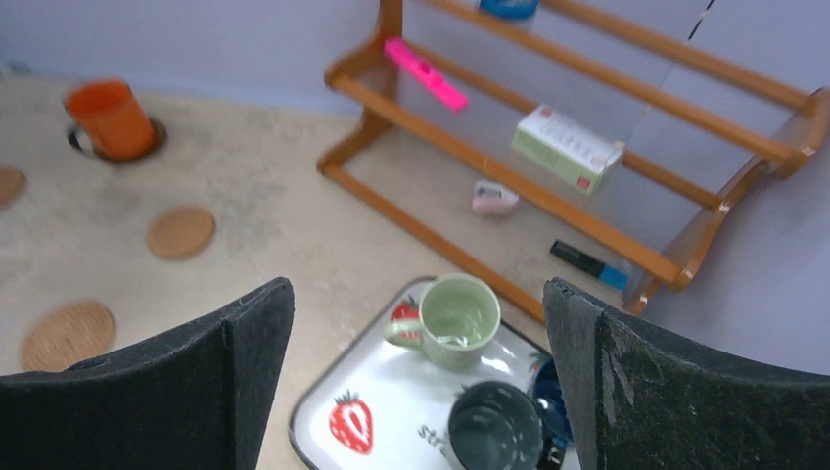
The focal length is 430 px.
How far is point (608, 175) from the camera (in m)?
0.476
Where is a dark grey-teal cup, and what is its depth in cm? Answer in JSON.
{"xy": [493, 425], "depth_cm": 46.7}
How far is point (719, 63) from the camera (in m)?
0.384
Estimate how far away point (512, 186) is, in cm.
47.1
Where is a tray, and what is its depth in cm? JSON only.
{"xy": [401, 391], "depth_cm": 49.1}
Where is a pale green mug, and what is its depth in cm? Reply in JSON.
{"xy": [456, 323], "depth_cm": 53.5}
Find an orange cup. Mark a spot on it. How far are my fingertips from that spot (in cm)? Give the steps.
Where the fingertips would meet: at (418, 285), depth ~ 15.0 cm
Orange cup: at (111, 129), depth ~ 61.4 cm
Forward = object depth - fingertip depth = 61.4 - 15.0 = 46.4 cm
Right of the fingertips ~ -45.4 cm
Down from the fingertips ~ -17.9 cm
Straight-line distance = sqrt(forward**2 + right**2 + down**2) = sqrt(46.4**2 + (-45.4)**2 + (-17.9)**2) = 67.3 cm
